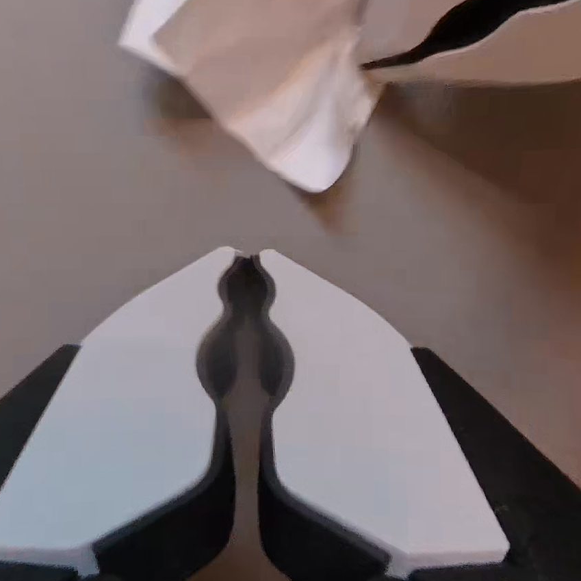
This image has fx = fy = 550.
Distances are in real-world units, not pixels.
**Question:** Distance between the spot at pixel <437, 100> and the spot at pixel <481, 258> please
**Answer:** Around 5.5 cm.

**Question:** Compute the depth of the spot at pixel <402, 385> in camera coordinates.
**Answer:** Depth: 8.9 cm.

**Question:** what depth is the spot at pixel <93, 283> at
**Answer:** The camera is 13.1 cm from the spot at pixel <93, 283>.

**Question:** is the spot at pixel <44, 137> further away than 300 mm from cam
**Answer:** no

